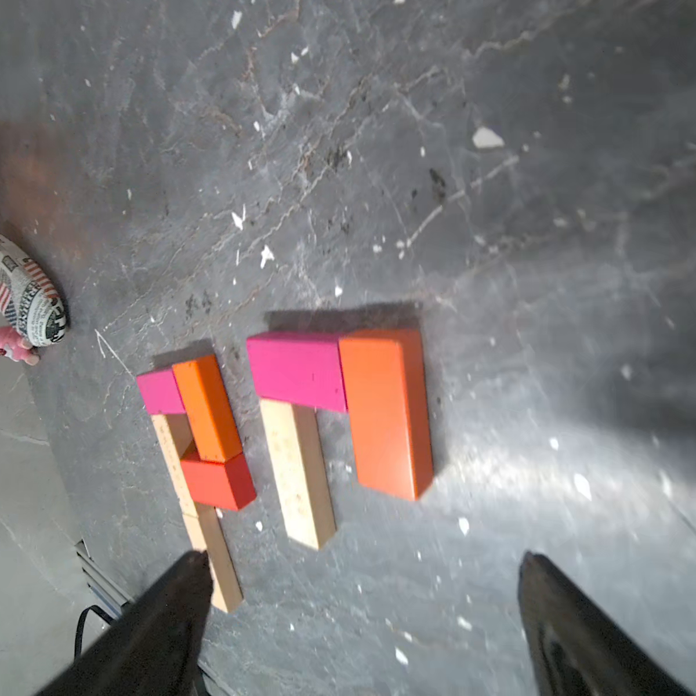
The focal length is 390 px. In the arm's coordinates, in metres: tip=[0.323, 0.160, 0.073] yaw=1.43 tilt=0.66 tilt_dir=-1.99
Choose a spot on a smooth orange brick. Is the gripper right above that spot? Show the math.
Smooth orange brick: pixel (380, 356)
Where the gripper would land: (480, 449)
Offset right in the picture ~ -0.035 m
Offset up in the picture ~ 0.032 m
Picture right, in the arm's axes = (cos(yaw), sin(yaw)) = (cos(1.43), sin(1.43)) = (0.140, 0.990)
Picture up, in the arm's axes = (-sin(yaw), cos(yaw)) = (-0.990, 0.140)
Move = offset right * picture right + offset up * picture up = -0.035 * (0.140, 0.990) + 0.032 * (-0.990, 0.140) = (-0.037, -0.030) m
Target = tip + move = (0.323, 0.160) + (-0.037, -0.030) = (0.286, 0.130) m
Distance to move = sqrt((-0.037)**2 + (-0.030)**2) = 0.048 m
Lined up (within 0.02 m)? 0.048 >= 0.02, so no
